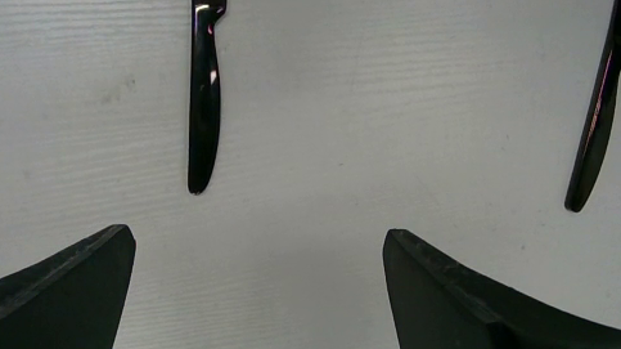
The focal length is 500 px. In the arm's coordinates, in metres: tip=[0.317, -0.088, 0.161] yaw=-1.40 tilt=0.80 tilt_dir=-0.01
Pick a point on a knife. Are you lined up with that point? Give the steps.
Knife: at (620, 44)
Where the gripper would land, going straight down: (222, 186)
Gap right in the image: about 0.250 m
Gap up in the image: about 0.088 m
Image right, in the arm's axes = (cos(yaw), sin(yaw)) = (cos(-1.40), sin(-1.40)) = (0.170, -0.985)
Image up, in the arm's axes = (-sin(yaw), cos(yaw)) = (0.985, 0.170)
Move = gap right * image right + gap up * image up = 0.250 * (0.170, -0.985) + 0.088 * (0.985, 0.170) = (0.129, -0.231) m
Target = tip + move = (0.317, -0.088) + (0.129, -0.231) = (0.446, -0.319) m
Distance to move = sqrt(0.129^2 + (-0.231)^2) = 0.265 m
Lined up (within 0.02 m)? 0.265 >= 0.02, so no
